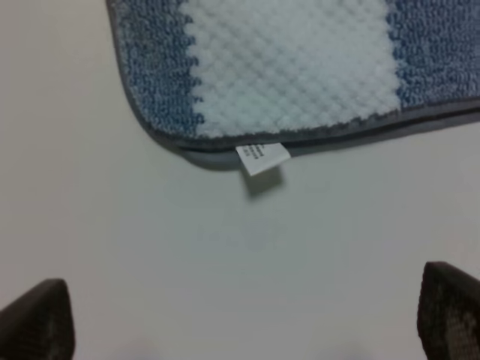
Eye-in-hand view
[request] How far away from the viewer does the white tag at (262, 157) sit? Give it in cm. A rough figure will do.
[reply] 21
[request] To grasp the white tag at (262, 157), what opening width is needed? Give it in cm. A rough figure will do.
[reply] 2
